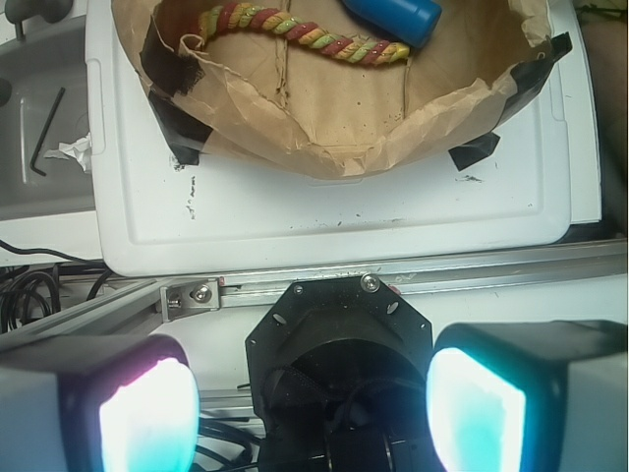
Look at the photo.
### How far away from the viewer does the spot at [263, 108] sit (inches)?
5.8

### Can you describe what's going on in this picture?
A camera looks down at an open brown paper bag taped onto a white plastic surface, with a twisted colorful rope and a blue object inside it. Below are metal rails, a black mount and two glowing gripper fingers, while a grey container and some black cables sit on the left.

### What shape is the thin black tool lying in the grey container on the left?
It is L-shaped, with a long straight arm and a short bent end.

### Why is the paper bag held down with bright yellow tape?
The tape on the paper bag is actually black, not yellow.

